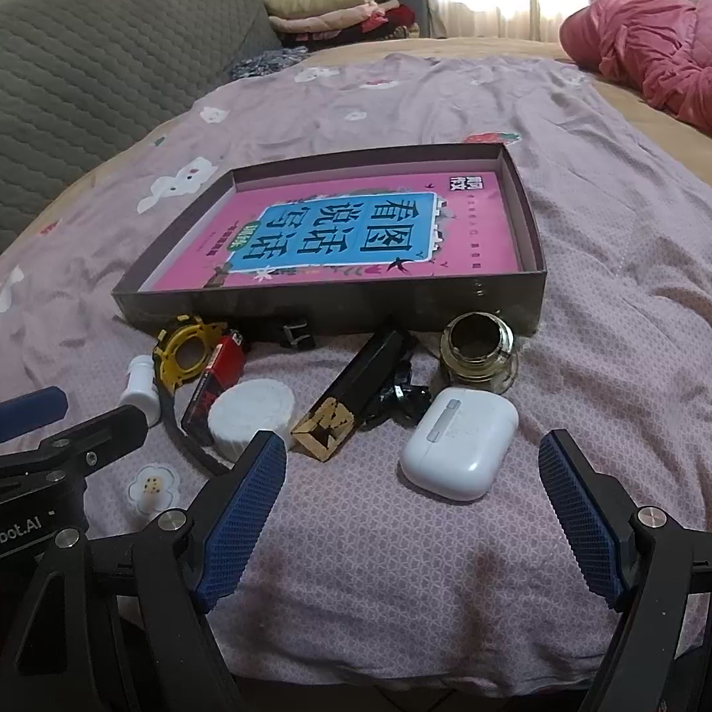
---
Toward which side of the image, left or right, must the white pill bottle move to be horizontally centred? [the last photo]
Right.
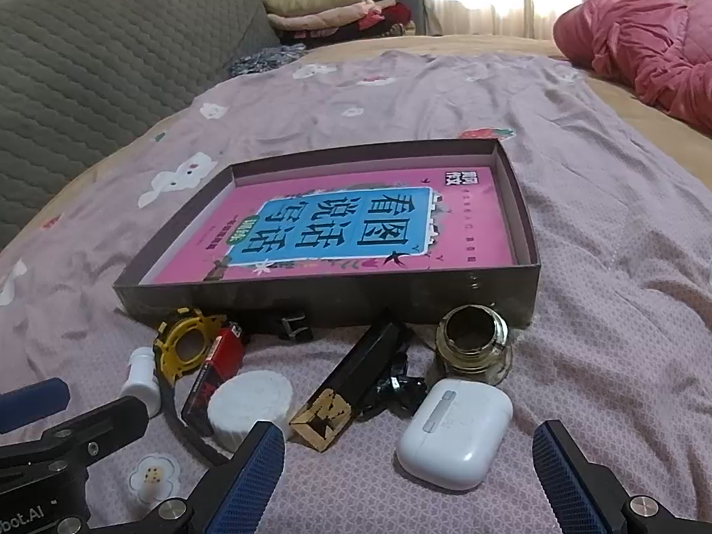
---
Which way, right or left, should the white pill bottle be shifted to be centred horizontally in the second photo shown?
Right.
